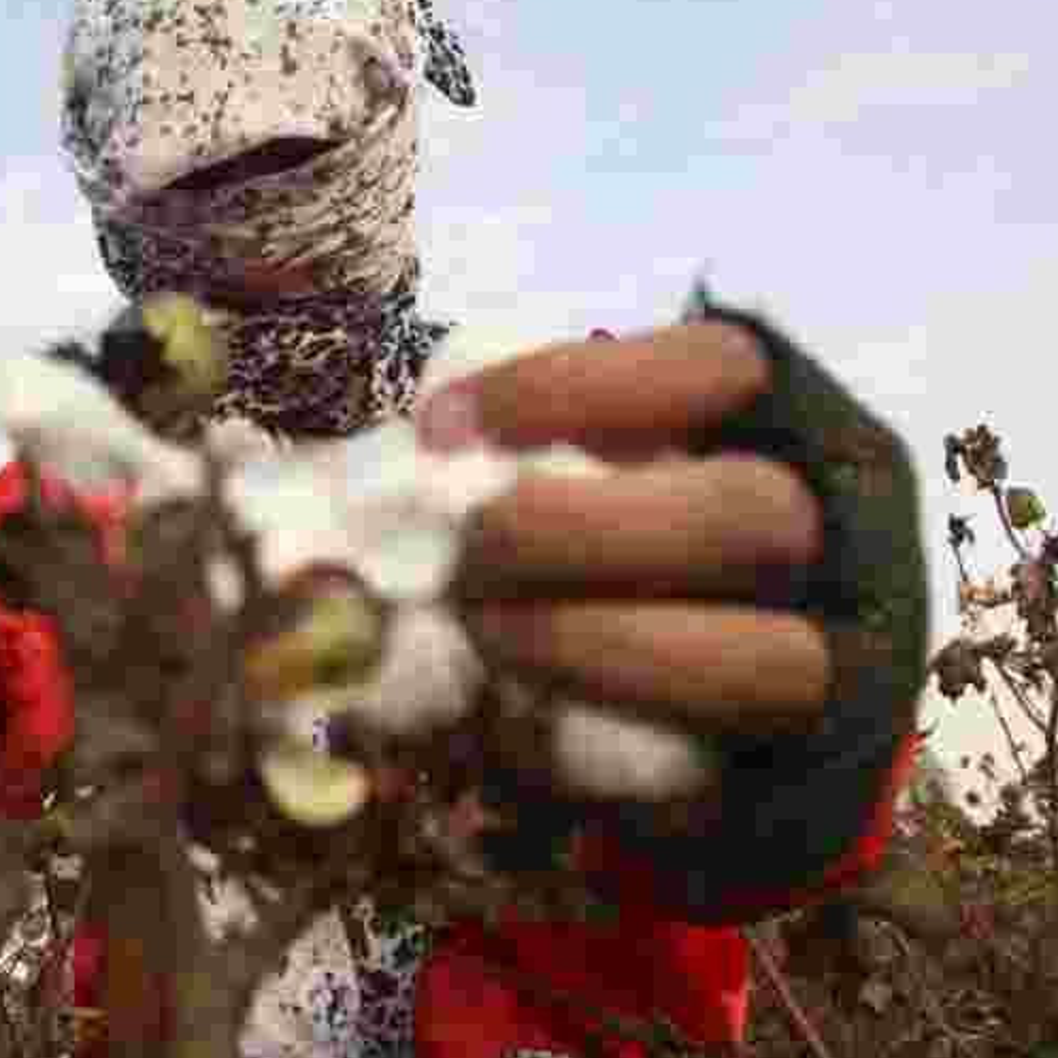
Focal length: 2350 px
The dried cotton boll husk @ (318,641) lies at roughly 36.4 cm from the camera.
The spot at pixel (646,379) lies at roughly 42.1 cm from the camera.
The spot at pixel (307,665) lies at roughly 36.3 cm from the camera.
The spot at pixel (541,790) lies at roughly 40.0 cm from the camera.
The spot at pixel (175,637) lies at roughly 35.9 cm from the camera.
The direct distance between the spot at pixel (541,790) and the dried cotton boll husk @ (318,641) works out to 6.1 cm.
